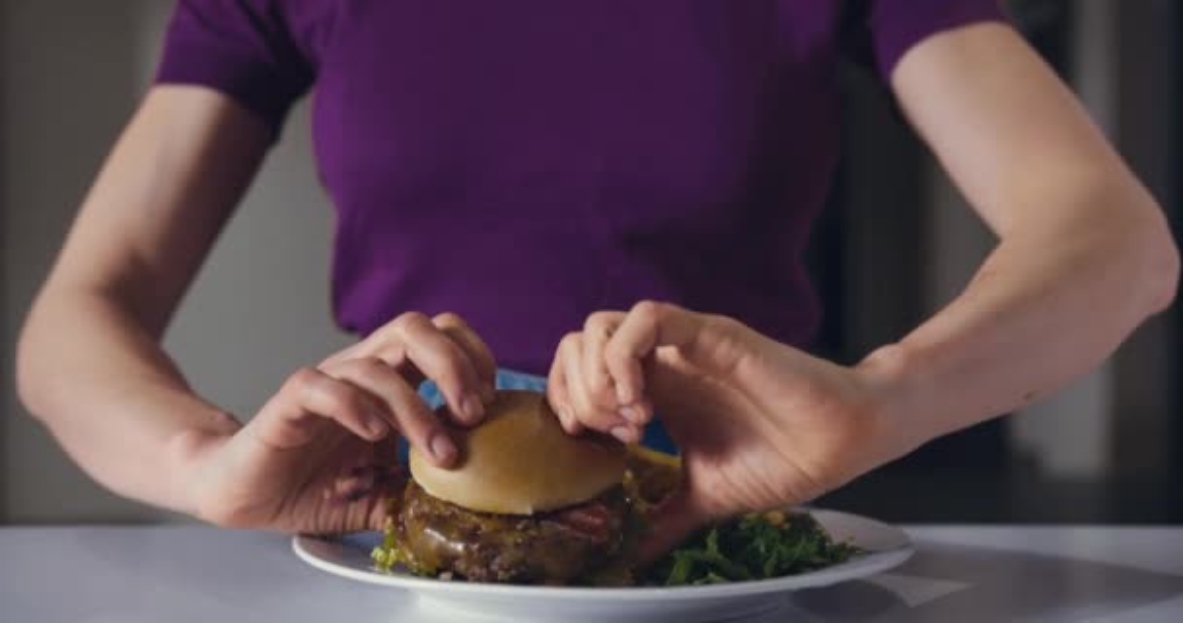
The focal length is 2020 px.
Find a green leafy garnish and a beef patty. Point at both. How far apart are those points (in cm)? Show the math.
Green leafy garnish: pixel (752, 551), depth ≈ 95.6 cm
Beef patty: pixel (510, 540), depth ≈ 89.9 cm
Difference in the image plane ≈ 11.2 cm
Depth difference = 95.6 - 89.9 = 5.7 cm
Straight-line distance = sqrt(difference in the image plane^2 + depth difference^2) = sqrt(11.2^2 + 5.7^2) = 12.6 cm
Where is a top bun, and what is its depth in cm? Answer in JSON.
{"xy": [522, 462], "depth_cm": 90.9}
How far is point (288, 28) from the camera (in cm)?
138.9
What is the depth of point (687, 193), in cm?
129.6
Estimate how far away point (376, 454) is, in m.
1.022
